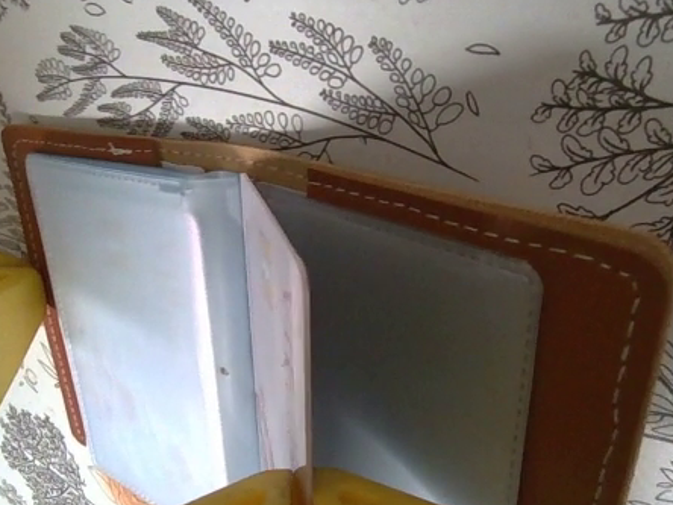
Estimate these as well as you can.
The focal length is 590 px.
The distance separating the card holder at (591, 346) and the pale card at (276, 331) is roughly 51mm.
The pale card at (276, 331) appears at a camera distance of 104mm.
The distance from the camera to the card holder at (591, 346) is 95mm.
